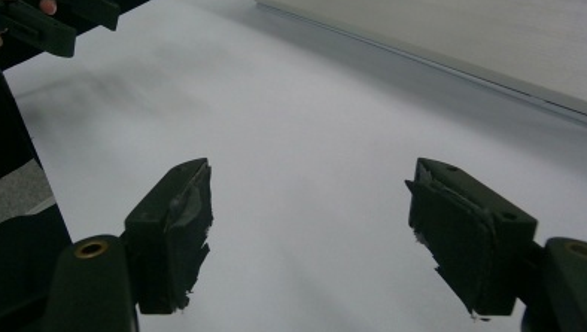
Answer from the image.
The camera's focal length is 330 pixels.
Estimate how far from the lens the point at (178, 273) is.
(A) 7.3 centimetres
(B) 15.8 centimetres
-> (A)
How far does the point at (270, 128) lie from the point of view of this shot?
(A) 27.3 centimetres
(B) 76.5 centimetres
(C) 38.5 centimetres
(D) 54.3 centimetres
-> (A)
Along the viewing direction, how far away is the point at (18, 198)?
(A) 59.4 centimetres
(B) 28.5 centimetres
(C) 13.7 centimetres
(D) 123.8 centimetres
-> (D)
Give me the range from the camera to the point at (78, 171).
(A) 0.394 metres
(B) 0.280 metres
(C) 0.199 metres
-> (B)
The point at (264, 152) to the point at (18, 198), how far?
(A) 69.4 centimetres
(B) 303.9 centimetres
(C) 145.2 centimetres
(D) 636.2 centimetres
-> (C)
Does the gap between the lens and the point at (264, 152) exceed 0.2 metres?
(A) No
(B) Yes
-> (B)
